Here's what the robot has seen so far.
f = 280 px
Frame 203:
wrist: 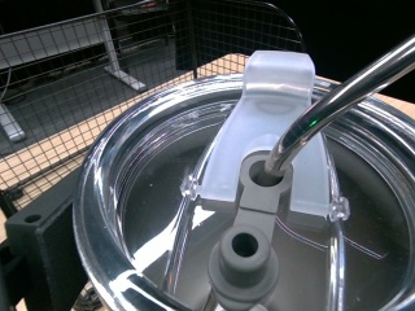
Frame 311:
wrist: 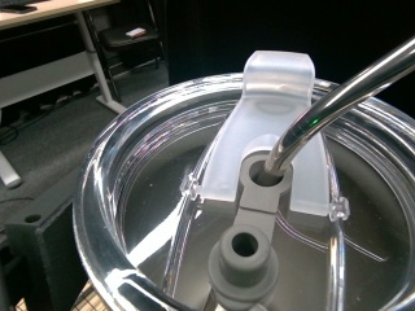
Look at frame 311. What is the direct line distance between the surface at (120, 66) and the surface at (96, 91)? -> About 14.2 inches, straight-line.
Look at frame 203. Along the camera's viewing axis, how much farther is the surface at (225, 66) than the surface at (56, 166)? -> The surface at (225, 66) sits 10.1 inches further back.
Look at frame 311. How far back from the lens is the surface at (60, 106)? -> About 84.0 inches from the camera.
